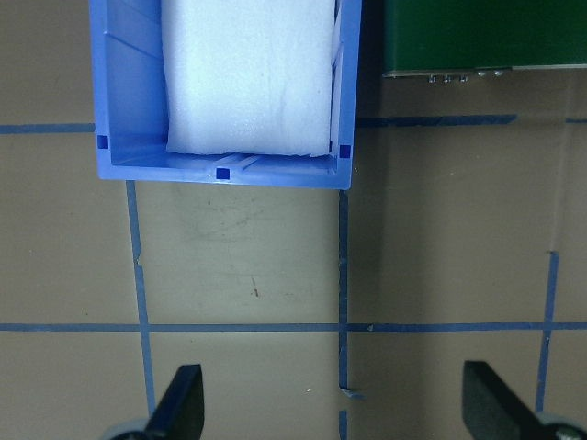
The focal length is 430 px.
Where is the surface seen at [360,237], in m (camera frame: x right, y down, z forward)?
(0.076, 0.020, 0.484)

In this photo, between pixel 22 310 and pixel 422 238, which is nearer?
pixel 422 238

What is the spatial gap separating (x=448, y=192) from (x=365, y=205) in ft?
0.305

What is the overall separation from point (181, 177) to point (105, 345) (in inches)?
11.87

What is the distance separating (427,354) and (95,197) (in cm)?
42.9

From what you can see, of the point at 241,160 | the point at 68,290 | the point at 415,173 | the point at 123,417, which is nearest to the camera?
the point at 241,160

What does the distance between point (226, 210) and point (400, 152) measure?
203 mm

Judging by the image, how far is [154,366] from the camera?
52.7 centimetres

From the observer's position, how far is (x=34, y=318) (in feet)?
1.703

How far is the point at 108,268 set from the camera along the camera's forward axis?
0.503 meters

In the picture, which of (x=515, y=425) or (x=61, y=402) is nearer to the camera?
(x=515, y=425)

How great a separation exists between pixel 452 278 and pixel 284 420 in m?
0.272

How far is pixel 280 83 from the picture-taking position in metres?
0.421

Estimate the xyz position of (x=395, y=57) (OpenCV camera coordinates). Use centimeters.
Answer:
(9.0, -14.4, 37.7)

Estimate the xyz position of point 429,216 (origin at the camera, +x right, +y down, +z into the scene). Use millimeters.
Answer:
(152, -4, 477)

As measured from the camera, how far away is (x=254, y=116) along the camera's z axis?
428 mm

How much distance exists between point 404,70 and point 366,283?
0.781ft

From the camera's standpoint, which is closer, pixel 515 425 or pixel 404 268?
pixel 515 425

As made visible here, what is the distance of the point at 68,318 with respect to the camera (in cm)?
51.8

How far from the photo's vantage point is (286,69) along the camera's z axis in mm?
418

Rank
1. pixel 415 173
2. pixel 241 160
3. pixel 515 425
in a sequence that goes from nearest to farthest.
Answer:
pixel 515 425
pixel 241 160
pixel 415 173

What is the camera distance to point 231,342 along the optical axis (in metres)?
0.516

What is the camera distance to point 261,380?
525 millimetres
